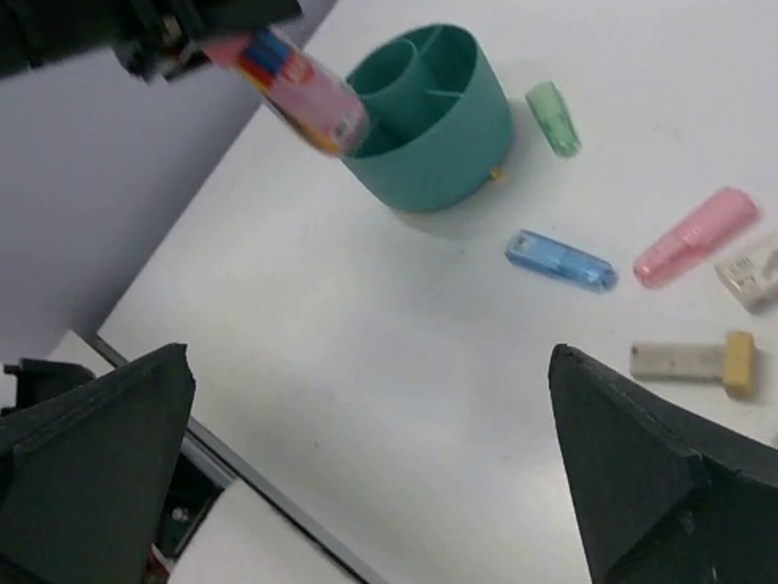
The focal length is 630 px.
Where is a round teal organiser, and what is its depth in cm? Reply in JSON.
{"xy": [439, 134], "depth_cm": 46.8}
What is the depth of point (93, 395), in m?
0.107
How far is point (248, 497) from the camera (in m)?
0.496
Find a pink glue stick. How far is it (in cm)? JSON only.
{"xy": [726, 214], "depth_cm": 40.2}
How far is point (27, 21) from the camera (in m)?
0.309
